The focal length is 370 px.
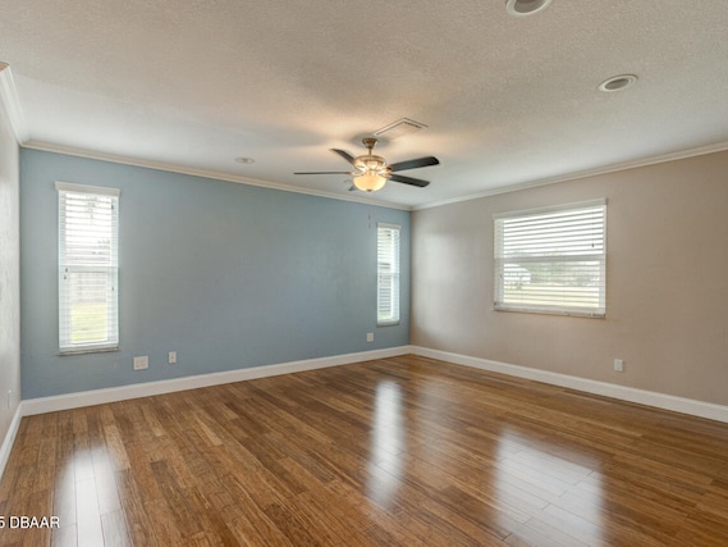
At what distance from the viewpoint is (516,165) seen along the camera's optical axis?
4.25 meters

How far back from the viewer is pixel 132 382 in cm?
412

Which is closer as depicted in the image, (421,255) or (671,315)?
(671,315)

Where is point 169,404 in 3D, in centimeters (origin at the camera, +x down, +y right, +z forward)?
(138, -206, 395)

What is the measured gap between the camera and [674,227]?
12.5 feet

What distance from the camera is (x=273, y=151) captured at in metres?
3.86

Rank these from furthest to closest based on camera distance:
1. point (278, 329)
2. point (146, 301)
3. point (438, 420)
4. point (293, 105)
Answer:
point (278, 329) > point (146, 301) > point (438, 420) > point (293, 105)

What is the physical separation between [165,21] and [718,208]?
188 inches

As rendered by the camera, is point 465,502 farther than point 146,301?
No

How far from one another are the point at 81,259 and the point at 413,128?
3.59m

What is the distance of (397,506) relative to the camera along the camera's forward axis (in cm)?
219

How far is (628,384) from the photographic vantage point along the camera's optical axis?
409 cm

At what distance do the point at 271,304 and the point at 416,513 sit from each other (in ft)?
11.6

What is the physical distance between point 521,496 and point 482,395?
203 centimetres

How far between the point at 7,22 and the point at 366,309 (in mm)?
4978

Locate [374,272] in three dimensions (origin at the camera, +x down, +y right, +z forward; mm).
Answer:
(-20, 175, 6253)

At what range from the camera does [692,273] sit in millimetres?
3693

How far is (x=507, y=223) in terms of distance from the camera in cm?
532

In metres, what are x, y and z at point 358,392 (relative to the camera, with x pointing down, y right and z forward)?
(1.40, -0.06, 4.38)

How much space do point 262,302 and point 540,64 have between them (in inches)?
161

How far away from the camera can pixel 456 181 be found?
16.2ft

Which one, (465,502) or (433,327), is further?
(433,327)

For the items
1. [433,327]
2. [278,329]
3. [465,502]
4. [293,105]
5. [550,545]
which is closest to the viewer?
[550,545]
